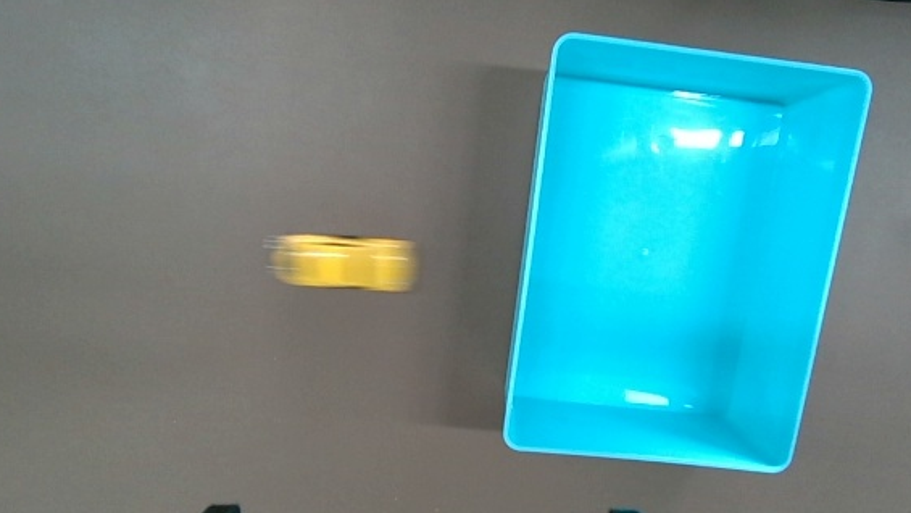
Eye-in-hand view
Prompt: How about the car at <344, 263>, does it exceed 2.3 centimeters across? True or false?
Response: True

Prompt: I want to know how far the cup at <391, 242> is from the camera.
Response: Not in frame

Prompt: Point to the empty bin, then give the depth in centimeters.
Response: <686, 254>, 58.0 centimeters

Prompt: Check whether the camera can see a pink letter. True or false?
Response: False

